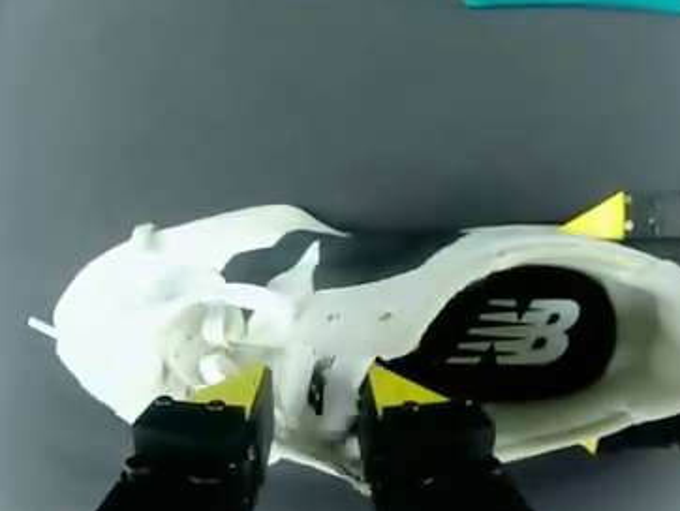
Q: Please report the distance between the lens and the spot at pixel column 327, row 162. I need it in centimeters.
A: 20.1 cm.
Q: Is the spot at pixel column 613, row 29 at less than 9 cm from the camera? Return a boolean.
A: False
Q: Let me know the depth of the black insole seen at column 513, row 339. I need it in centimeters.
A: 15.8 cm.
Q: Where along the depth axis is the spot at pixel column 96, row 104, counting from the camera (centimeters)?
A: 22.0 cm.
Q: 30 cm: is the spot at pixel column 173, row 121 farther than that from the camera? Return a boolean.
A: False
